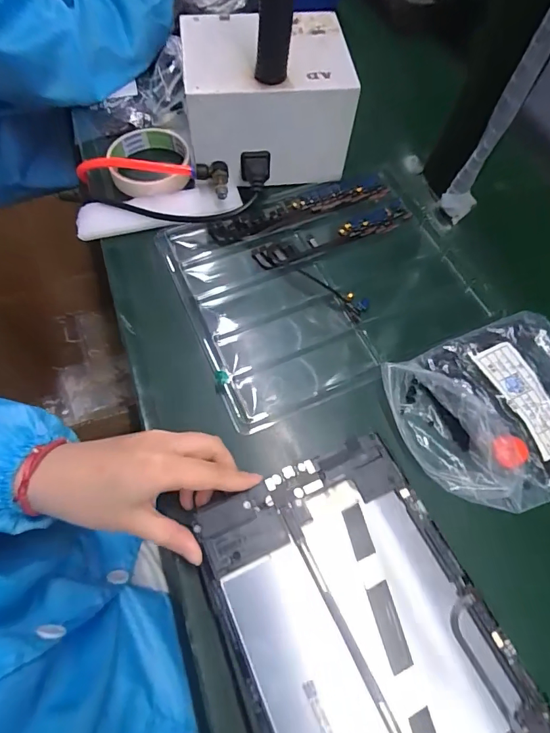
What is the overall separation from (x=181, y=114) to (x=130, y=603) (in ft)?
1.757

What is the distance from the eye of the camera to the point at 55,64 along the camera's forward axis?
46.1cm

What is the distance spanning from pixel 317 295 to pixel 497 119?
211mm

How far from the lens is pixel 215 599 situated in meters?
0.263

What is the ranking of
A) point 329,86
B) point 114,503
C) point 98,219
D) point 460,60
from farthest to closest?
point 460,60, point 98,219, point 329,86, point 114,503

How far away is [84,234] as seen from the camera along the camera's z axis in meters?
0.412

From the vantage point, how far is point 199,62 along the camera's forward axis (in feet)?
1.232

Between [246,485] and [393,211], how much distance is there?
0.327 m

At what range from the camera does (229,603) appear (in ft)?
0.854

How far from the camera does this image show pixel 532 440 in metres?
0.330

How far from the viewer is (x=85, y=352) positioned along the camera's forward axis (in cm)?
92.8

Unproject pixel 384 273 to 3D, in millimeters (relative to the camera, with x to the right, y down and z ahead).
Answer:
(105, -89, 405)

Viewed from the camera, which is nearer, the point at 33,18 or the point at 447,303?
the point at 447,303

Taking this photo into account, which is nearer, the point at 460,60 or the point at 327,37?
the point at 327,37

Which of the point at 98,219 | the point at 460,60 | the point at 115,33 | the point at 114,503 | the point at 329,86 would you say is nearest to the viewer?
the point at 114,503

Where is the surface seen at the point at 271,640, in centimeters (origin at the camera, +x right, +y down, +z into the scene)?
(-0.2, 16.6, 25.8)

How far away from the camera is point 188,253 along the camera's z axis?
41.9cm

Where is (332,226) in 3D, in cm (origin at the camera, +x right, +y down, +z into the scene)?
(5.9, -14.4, 43.3)

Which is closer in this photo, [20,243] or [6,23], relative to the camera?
[6,23]

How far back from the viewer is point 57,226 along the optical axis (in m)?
0.786

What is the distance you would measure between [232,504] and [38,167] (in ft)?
1.936

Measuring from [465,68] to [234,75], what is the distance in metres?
0.592

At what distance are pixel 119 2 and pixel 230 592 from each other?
649 mm
